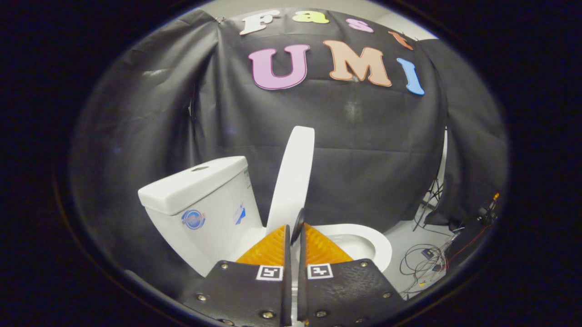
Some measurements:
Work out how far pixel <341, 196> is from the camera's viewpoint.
74.4 cm.

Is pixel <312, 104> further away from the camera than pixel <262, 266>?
Yes.

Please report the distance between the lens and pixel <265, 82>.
63.6 cm.

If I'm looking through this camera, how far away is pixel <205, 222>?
22.3 cm.

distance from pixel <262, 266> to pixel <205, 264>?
23.9 cm.

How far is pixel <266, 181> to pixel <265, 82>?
60.0 cm.

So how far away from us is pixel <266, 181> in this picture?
76.1 cm.

